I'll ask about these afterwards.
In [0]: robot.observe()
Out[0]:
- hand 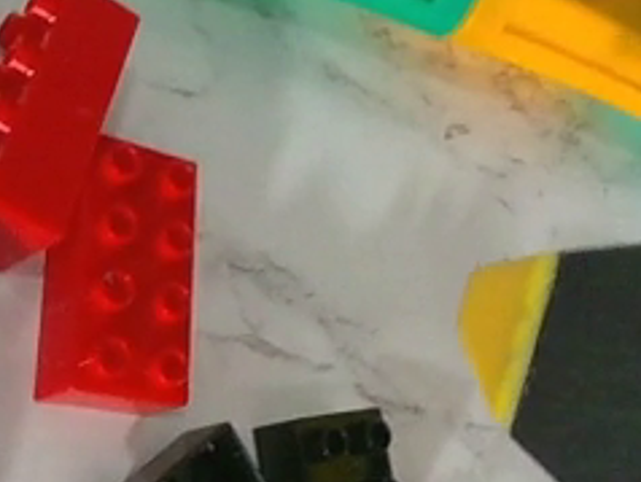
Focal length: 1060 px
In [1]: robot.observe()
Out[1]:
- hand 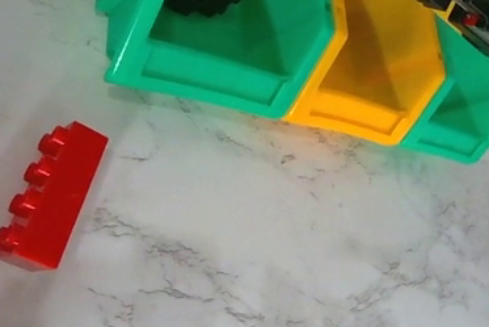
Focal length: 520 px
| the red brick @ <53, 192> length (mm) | 65 |
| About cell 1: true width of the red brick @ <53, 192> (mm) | 25 |
